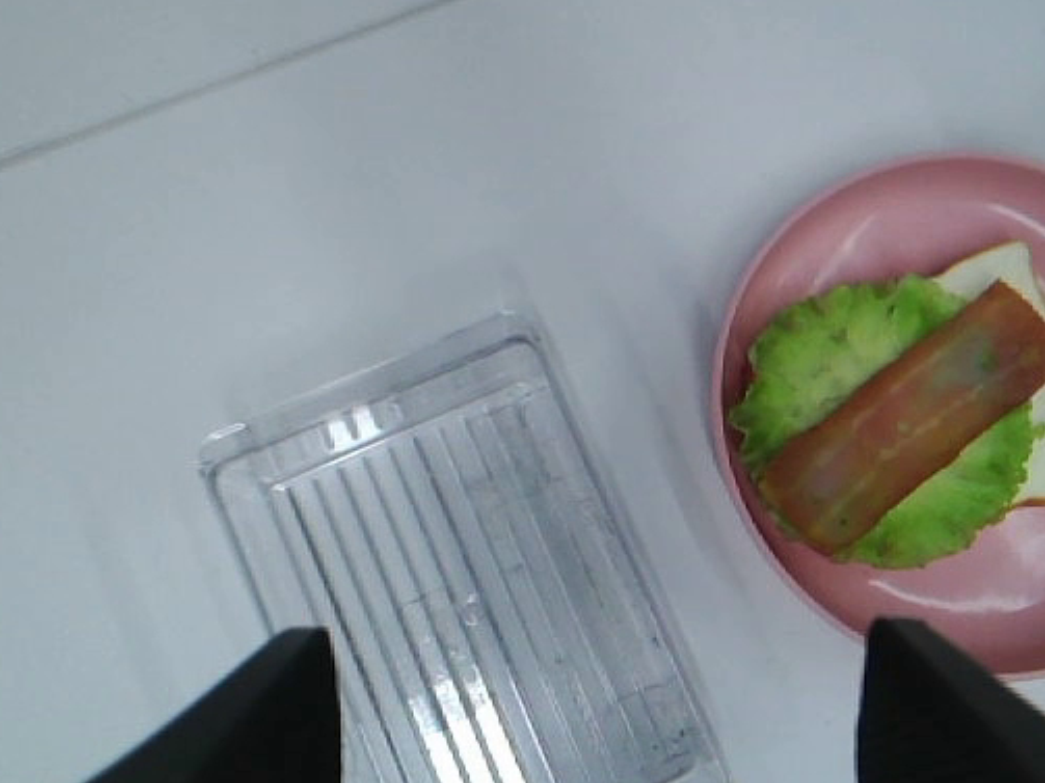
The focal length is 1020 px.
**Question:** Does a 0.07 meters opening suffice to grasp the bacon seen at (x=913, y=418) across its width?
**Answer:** Yes.

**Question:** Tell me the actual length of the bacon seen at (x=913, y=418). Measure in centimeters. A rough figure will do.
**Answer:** 13

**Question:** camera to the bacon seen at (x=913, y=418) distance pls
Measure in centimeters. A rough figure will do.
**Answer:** 40

